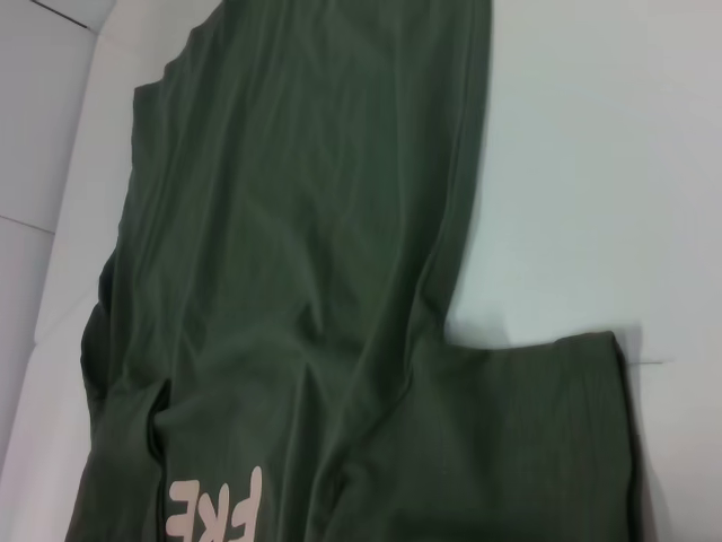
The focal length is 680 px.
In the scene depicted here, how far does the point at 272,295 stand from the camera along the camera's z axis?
0.423 m

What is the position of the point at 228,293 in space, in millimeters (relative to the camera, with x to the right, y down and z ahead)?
(-97, 12, 476)

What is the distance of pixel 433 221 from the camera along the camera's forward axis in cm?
31.9

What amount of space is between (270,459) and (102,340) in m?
0.346

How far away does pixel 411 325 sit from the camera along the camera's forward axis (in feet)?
1.017

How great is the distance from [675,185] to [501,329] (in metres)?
0.086

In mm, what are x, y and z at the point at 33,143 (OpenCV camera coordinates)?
(-541, -212, 1119)

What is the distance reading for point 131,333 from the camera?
0.609 meters

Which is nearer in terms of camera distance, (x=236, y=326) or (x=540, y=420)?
(x=540, y=420)

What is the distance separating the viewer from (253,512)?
362 millimetres

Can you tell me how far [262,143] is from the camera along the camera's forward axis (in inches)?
20.20

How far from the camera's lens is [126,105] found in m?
0.917

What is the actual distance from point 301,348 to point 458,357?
11.3 centimetres

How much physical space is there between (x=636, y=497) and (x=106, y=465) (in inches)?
16.66

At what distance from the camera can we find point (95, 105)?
42.65 inches

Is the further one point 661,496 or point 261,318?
point 261,318

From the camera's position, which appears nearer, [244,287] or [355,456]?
[355,456]

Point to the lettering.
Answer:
(214, 514)
